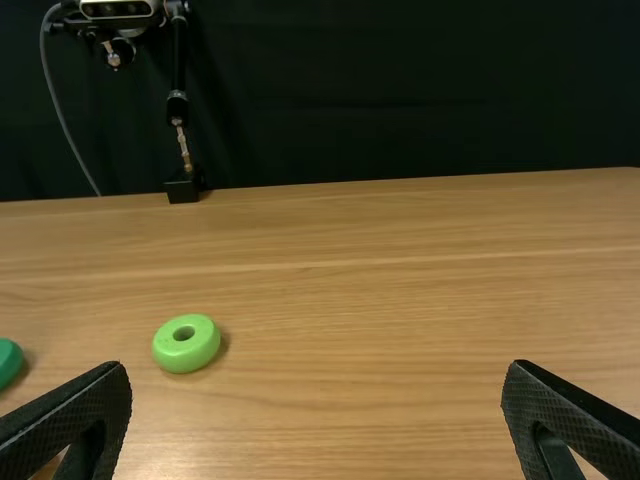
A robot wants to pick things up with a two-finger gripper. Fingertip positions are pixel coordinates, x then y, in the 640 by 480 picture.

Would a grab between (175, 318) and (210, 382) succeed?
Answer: Yes

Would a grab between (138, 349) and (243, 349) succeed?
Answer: Yes

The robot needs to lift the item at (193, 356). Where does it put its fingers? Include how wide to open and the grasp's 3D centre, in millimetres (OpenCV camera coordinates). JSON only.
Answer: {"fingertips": [[141, 367], [232, 333]], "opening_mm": 76, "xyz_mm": [-102, 89, 318]}

